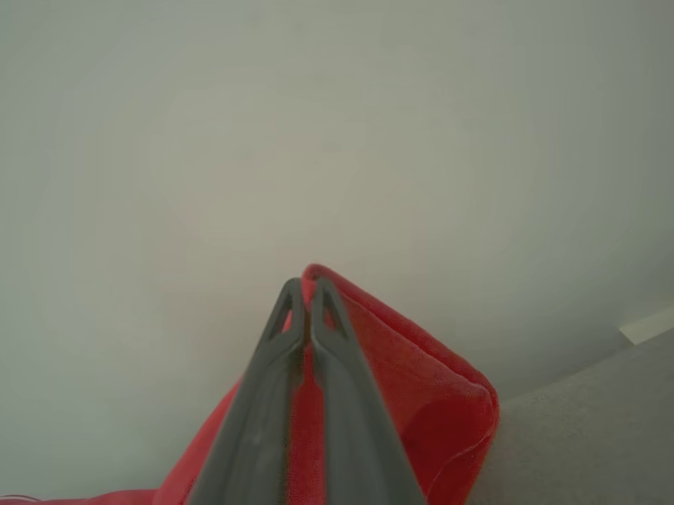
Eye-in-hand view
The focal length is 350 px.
Operator: From the camera, how far is the spot at (155,174)? Reply in plain English.
Robot: In this image, the depth of the spot at (155,174) is roughly 281 mm.
Operator: From where this photo was taken, how far away is the spot at (255,17)? Reply in plain English.
Robot: The camera's distance to the spot at (255,17) comes out to 257 mm.
Operator: Given the spot at (507,468) and the spot at (62,189), return the one closer to the camera. Reply in plain English.
Robot: Looking at the spot at (507,468) and the spot at (62,189), what sits nearer the lens is the spot at (507,468).
Operator: Let me know whether the spot at (247,89) is farther from the camera than 500 mm. Write 1 for yes and 0 for no.
Robot: 0
Operator: Is the spot at (551,61) out past 600 mm from the camera? Write 1 for yes and 0 for no.
Robot: 0
Operator: Taking 430 mm as the threshold, is the spot at (538,29) beyond it from the camera? Write 1 for yes and 0 for no.
Robot: 0
Operator: Please compute the straight-line distance between the spot at (551,61) and the spot at (247,89). Reply in plain English.
Robot: The spot at (247,89) lies at a distance from the spot at (551,61) of about 258 mm.
